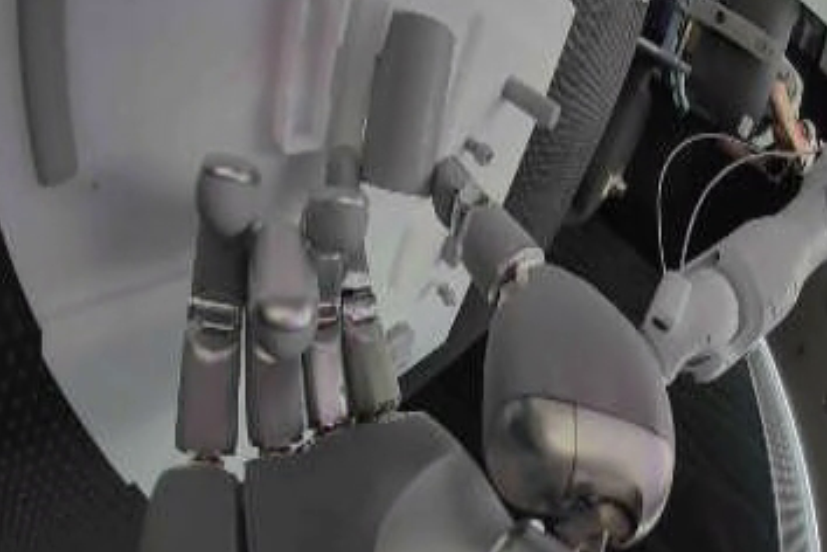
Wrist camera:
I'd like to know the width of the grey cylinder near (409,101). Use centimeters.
About 3.0 cm.
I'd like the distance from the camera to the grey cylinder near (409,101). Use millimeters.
The depth is 118 mm.
